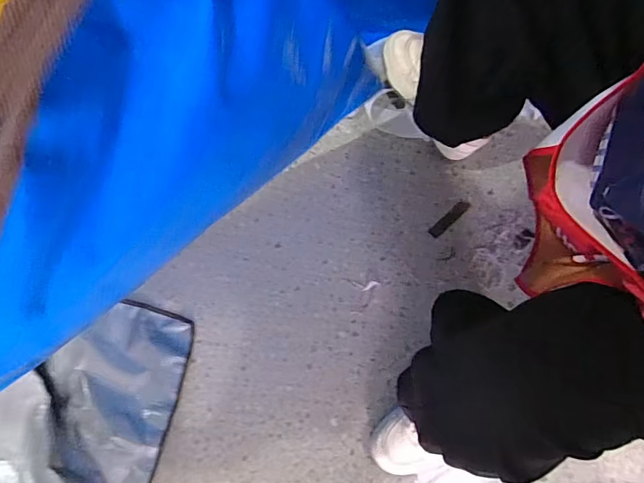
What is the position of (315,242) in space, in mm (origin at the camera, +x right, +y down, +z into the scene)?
(-13, 2, 872)

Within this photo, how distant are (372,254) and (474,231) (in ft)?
0.64

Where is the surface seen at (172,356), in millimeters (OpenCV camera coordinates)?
(-282, 217, 845)

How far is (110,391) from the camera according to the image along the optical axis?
2.789ft

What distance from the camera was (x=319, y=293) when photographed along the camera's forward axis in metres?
0.85

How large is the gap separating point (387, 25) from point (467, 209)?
0.43 m

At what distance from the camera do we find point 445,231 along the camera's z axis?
842 millimetres

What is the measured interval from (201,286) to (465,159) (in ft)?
1.87

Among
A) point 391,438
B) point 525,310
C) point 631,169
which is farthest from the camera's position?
point 391,438

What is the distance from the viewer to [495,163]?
85.7 cm

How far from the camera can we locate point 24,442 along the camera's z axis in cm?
80.7

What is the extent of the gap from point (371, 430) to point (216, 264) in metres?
0.42

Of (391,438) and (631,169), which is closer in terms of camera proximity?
(631,169)

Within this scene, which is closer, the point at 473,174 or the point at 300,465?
the point at 300,465

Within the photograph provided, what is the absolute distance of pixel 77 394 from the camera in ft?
2.82

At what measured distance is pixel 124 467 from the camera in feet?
2.58

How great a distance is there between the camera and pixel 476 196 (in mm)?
851

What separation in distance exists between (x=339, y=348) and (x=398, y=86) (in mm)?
485

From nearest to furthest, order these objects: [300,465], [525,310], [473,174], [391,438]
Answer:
[525,310], [391,438], [300,465], [473,174]

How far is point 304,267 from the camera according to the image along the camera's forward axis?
86.4 cm

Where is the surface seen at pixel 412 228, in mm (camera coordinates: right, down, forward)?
(171, -24, 854)

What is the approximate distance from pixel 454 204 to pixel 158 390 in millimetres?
652

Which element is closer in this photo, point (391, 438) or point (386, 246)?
point (391, 438)
